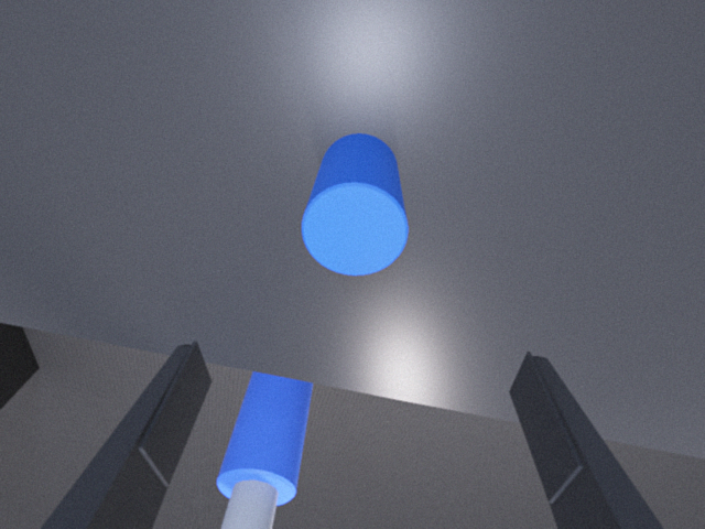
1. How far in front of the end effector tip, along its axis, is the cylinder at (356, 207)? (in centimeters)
7 cm
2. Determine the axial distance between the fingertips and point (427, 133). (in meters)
0.13 m
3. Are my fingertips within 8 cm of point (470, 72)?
no
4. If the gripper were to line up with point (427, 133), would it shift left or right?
right
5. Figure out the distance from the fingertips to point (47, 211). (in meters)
0.24 m
